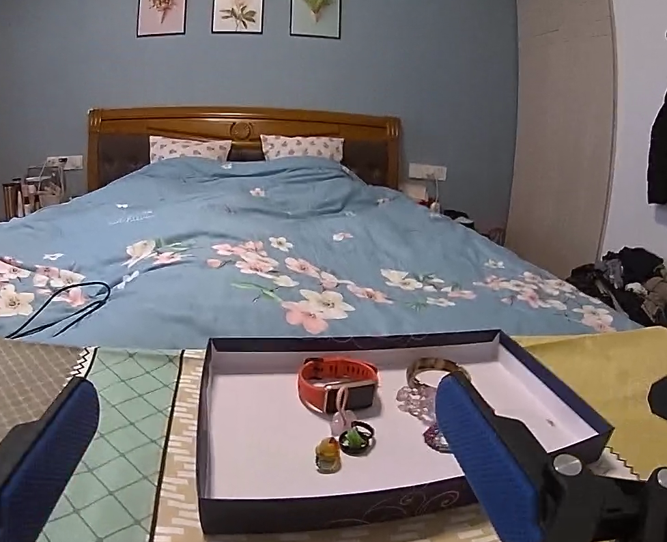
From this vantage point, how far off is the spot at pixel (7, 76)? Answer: 1.860 metres
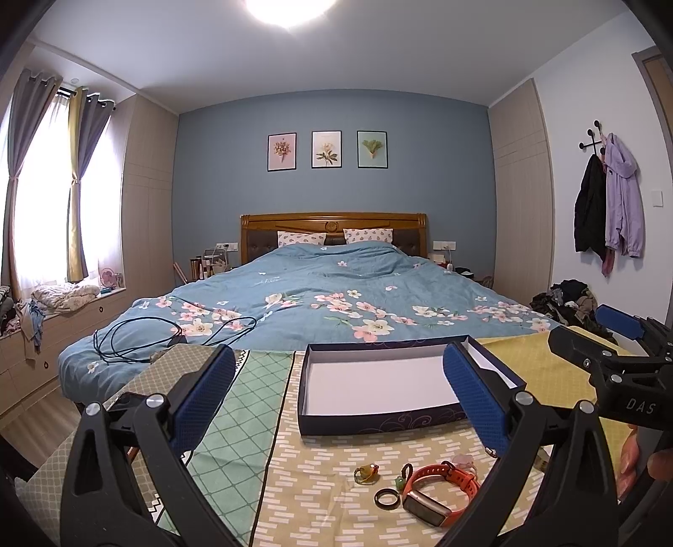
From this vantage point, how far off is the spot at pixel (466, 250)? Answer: 2.515 metres
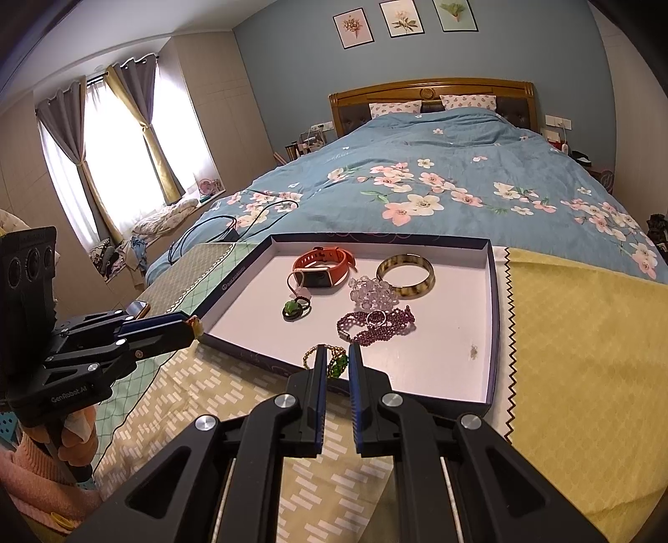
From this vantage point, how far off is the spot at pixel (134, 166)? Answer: 1.686 metres
